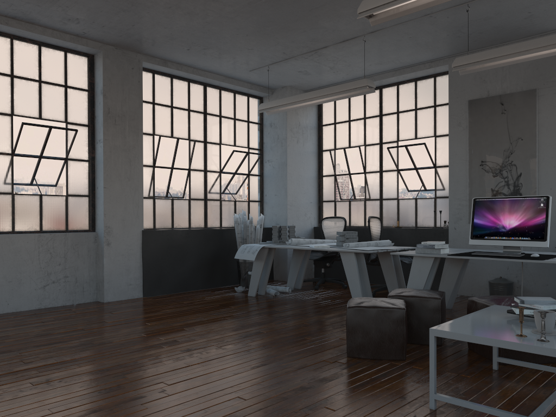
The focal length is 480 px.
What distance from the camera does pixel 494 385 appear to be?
9.89ft

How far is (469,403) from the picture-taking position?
250 centimetres

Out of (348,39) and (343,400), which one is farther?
(348,39)

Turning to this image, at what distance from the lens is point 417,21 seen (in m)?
5.41

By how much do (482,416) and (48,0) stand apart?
17.2 ft

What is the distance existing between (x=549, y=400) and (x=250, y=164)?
6.10 meters

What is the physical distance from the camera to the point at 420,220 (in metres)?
7.29

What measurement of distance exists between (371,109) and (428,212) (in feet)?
6.40

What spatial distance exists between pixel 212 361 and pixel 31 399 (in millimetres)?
1213

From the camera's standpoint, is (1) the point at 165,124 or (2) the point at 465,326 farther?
(1) the point at 165,124

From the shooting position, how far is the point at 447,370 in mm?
3333

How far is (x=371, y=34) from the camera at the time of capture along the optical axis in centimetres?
574

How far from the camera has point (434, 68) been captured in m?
6.82

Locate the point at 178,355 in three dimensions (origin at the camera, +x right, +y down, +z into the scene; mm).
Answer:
(-763, 1031, 3704)

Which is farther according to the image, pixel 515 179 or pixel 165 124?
pixel 165 124

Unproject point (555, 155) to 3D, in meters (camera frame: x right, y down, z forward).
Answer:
(3.31, -0.79, 5.73)

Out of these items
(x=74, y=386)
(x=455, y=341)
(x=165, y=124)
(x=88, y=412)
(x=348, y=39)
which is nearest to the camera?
(x=88, y=412)

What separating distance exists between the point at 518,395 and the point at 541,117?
4.16 meters

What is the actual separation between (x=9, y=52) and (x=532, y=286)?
6796 mm

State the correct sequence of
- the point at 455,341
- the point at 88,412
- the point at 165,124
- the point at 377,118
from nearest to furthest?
the point at 88,412
the point at 455,341
the point at 165,124
the point at 377,118

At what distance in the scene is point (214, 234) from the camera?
7330mm

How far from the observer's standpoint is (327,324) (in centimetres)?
474

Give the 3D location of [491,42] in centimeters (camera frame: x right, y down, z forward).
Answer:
(269, -226, 608)
